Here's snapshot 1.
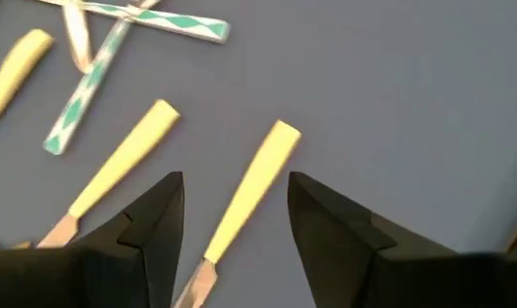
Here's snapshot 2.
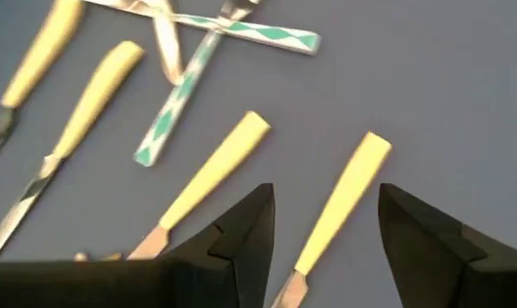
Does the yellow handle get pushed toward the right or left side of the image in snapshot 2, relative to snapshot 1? right
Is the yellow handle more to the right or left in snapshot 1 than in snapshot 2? left
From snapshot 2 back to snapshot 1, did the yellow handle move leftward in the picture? yes
